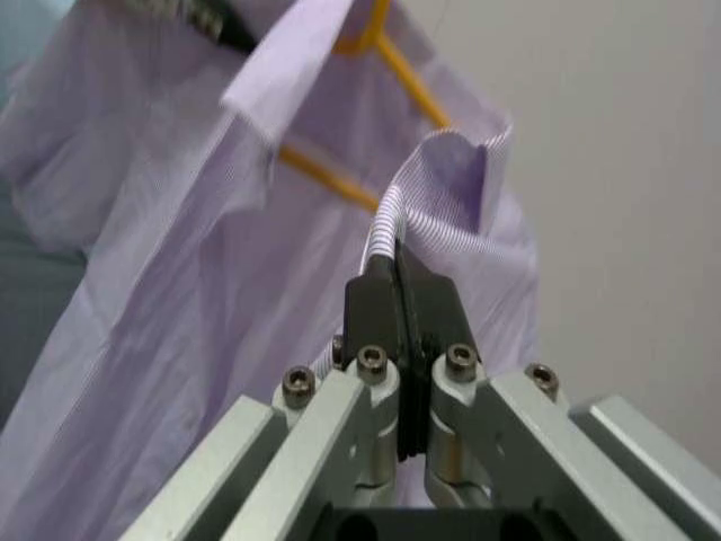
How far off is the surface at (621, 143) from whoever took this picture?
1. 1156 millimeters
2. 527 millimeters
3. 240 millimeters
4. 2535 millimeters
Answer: 2.
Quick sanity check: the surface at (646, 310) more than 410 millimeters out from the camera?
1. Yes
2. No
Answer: 1.
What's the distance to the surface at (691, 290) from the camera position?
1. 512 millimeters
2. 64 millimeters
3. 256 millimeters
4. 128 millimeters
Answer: 1.
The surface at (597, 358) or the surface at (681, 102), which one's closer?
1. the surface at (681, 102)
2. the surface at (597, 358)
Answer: 1.
